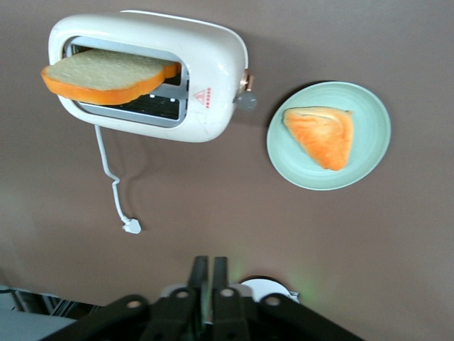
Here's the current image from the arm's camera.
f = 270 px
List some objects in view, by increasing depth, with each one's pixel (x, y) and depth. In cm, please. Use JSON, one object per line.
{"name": "bread slice", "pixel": [91, 76], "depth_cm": 26.6}
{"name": "white toaster", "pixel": [197, 104], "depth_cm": 31.8}
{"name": "bread slice", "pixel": [325, 134], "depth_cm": 43.3}
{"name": "light green plate", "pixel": [372, 121], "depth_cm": 45.2}

